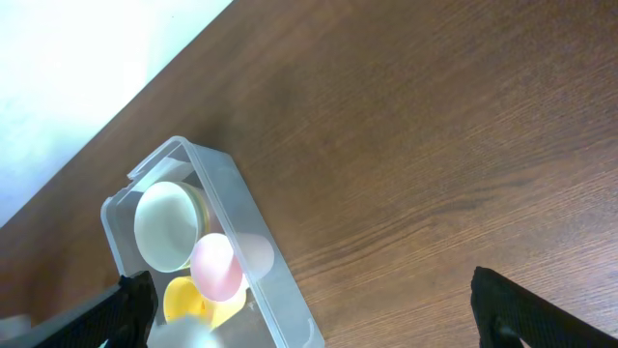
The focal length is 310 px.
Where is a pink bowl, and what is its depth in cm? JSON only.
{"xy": [215, 266], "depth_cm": 34.9}
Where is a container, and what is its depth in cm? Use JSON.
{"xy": [273, 323], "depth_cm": 31.5}
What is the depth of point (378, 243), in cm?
36.4
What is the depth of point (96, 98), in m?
0.543
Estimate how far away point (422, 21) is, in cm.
35.7
